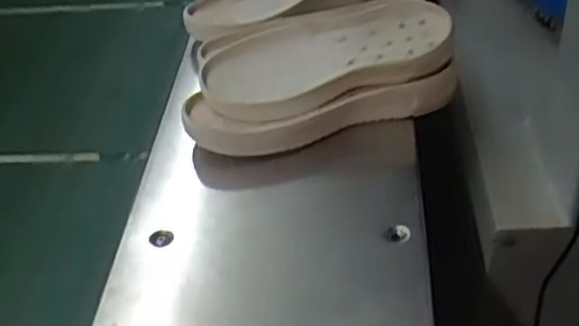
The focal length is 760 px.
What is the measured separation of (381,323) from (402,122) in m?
0.219

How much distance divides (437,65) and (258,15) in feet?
0.705

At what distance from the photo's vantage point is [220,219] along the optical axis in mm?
607

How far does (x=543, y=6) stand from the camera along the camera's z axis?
832 mm

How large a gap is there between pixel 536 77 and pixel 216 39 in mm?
319

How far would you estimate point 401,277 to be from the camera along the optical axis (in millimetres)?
541

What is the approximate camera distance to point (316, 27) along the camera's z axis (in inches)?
28.21

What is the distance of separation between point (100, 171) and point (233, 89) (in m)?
0.152

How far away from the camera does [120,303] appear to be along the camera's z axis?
1.783ft

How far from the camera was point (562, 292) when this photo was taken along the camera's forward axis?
0.646 m

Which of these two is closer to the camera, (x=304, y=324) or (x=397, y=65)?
(x=304, y=324)

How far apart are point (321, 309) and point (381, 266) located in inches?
2.28

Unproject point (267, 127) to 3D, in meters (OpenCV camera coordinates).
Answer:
(-0.018, -0.030, 0.653)

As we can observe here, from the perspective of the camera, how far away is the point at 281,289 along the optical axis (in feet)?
1.787

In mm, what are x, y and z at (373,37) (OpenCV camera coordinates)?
(76, -113, 688)

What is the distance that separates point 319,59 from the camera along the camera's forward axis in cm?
67.4

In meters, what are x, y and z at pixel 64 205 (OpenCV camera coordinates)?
(-0.203, 0.038, 0.690)

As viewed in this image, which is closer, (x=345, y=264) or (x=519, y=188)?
(x=345, y=264)

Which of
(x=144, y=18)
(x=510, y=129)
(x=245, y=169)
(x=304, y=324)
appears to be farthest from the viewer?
(x=144, y=18)

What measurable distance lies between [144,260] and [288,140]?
0.544 ft

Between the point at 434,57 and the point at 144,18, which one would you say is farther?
the point at 144,18

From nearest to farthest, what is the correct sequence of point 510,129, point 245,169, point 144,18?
point 245,169 → point 510,129 → point 144,18

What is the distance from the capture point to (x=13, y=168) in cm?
71.1
